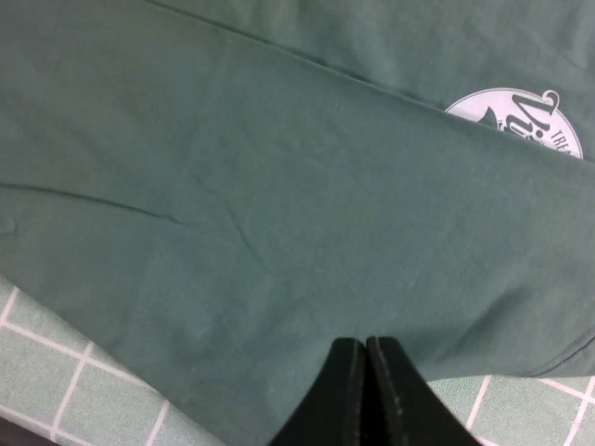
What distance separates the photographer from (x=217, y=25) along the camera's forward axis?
0.301m

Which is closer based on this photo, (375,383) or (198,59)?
(375,383)

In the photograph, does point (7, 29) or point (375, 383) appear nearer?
point (375, 383)

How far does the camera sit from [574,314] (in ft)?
0.897

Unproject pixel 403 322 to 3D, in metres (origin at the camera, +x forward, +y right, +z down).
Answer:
(0.283, 0.054, 0.051)

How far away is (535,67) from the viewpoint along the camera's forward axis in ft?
0.924

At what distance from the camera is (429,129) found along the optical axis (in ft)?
0.926

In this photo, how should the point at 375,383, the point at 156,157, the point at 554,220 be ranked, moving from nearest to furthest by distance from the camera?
the point at 375,383 < the point at 554,220 < the point at 156,157

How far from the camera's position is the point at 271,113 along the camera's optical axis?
294 mm

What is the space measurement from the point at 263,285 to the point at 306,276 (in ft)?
0.076

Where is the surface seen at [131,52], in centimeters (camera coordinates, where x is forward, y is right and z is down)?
(30.6, -8.6, -8.9)

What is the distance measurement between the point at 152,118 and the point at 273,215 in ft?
0.274

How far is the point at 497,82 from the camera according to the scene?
0.284 meters

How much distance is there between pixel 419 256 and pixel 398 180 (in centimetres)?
4.0

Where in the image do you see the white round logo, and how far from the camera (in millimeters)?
(515, 117), 282 millimeters

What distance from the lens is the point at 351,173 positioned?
287 millimetres

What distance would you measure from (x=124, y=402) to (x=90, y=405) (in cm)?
1.7

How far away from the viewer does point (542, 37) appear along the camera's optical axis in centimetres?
28.2
